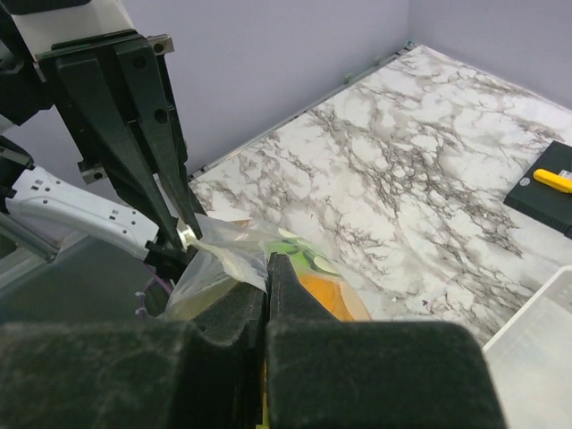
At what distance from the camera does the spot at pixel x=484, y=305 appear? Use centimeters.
51.8 centimeters

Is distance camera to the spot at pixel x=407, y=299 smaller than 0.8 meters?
Yes

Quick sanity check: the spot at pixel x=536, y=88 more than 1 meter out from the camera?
No

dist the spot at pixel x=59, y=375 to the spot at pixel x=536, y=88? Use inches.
36.7 inches

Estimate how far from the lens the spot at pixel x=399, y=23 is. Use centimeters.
91.7 centimeters

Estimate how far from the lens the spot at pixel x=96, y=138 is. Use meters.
0.217 meters

